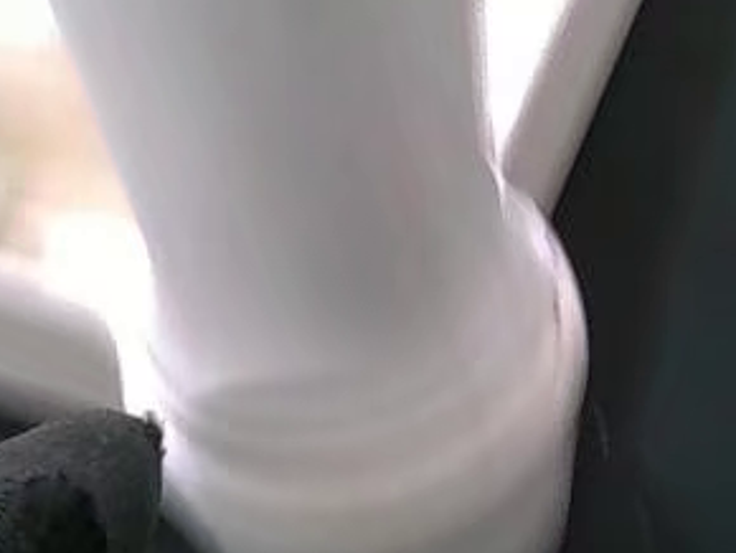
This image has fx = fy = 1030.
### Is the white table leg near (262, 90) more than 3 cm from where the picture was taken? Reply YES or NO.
YES

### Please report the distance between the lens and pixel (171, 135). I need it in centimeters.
8.3 cm

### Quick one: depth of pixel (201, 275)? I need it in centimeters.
9.4 cm

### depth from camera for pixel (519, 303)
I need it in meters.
0.116 m

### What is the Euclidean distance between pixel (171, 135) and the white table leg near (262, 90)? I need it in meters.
0.010 m

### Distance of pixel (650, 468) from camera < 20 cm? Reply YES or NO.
YES

